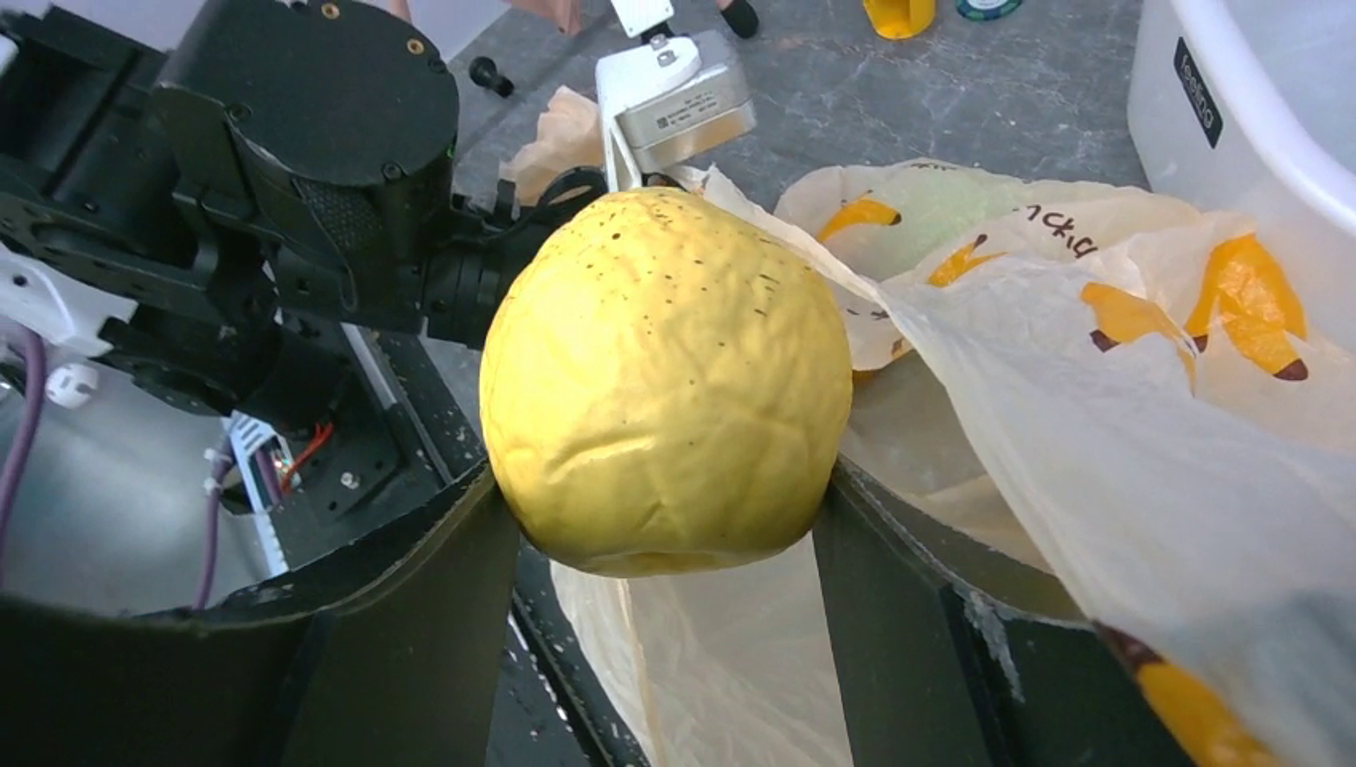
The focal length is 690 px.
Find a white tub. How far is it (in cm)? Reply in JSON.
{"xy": [1248, 112], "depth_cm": 19.8}
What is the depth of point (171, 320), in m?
0.36
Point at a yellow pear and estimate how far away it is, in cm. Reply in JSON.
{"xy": [669, 384], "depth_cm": 10.4}
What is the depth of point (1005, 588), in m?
0.07
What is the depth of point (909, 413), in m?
0.33
